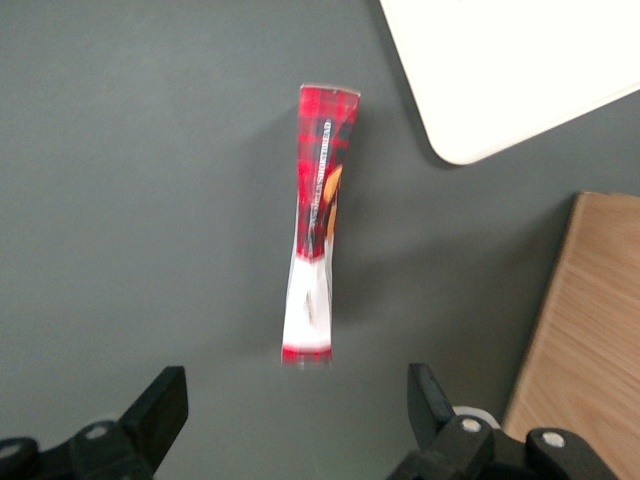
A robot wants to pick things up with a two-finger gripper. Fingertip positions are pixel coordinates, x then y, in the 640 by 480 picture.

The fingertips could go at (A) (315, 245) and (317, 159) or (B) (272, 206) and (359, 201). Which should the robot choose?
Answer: B

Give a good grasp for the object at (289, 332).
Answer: [[280, 228], [344, 233]]

